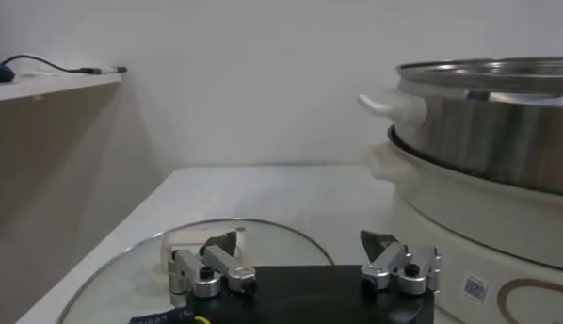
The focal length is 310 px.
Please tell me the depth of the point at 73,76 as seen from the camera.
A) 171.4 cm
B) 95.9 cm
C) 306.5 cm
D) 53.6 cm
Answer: D
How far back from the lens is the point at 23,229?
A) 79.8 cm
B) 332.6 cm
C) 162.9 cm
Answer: A
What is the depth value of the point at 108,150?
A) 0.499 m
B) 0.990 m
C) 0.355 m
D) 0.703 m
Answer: D
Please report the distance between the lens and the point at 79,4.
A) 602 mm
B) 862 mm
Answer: A
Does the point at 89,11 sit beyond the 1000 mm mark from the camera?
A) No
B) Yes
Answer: A
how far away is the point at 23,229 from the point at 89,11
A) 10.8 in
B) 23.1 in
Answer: B
